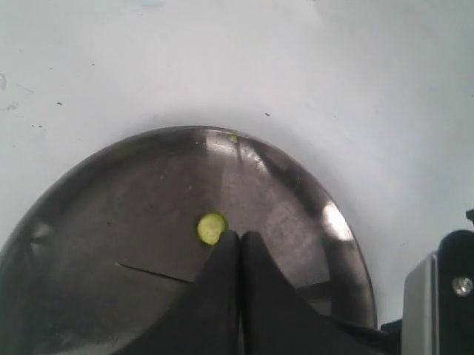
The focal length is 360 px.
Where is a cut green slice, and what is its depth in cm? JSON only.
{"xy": [212, 228], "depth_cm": 26.0}
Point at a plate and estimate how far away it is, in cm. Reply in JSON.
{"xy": [148, 177], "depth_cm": 26.2}
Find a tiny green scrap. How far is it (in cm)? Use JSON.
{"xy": [232, 137], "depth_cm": 29.5}
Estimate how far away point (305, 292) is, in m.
0.285
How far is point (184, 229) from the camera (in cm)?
26.2
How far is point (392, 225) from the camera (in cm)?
35.3
